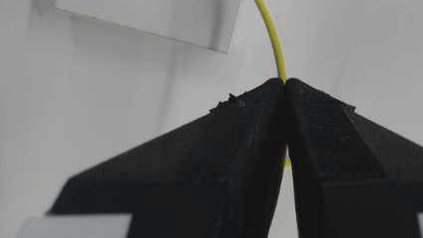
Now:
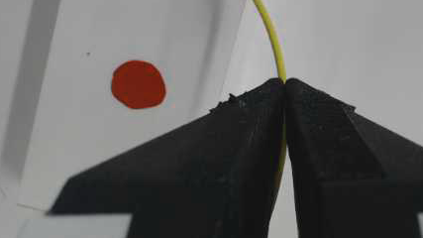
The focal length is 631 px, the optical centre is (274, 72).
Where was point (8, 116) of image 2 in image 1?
out of view
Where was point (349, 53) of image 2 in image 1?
out of view
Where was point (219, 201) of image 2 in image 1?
on the gripper
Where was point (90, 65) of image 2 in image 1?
out of view
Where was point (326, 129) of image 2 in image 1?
on the gripper
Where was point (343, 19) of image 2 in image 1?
out of view
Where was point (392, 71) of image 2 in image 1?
out of view
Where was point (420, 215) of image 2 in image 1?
on the gripper
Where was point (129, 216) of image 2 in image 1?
on the gripper
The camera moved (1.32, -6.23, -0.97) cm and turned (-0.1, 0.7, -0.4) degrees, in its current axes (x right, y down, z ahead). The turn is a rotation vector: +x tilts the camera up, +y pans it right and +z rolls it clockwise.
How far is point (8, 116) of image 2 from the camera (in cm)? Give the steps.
Same point in image 1: out of view, so can't triangulate
Estimated depth ≈ 21.0 cm
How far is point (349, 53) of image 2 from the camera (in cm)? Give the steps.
Same point in image 1: out of view, so can't triangulate
Estimated depth ≈ 22.0 cm
